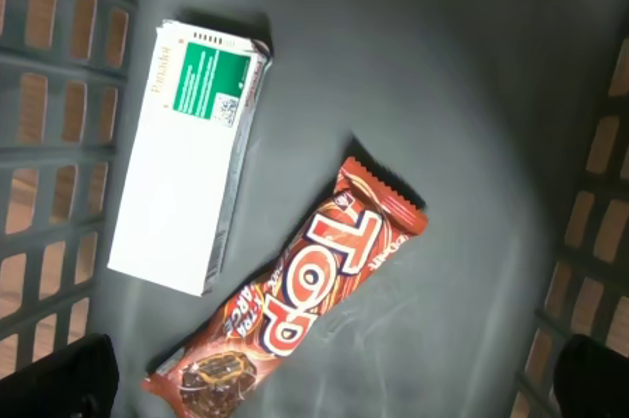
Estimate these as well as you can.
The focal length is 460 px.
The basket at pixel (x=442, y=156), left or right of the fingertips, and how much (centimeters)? Approximately 5.9 cm to the right.
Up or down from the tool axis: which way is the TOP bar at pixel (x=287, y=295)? Shift down.
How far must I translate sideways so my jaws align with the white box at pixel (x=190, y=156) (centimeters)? About 6.8 cm to the left.
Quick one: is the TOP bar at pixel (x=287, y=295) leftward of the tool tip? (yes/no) Yes.
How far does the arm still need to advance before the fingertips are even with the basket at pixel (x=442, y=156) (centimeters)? The basket at pixel (x=442, y=156): 15.6 cm.
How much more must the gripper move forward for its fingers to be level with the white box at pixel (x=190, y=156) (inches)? About 5.4 in, forward only.
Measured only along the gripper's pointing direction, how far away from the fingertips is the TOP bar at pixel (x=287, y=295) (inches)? Around 4.5 in forward.
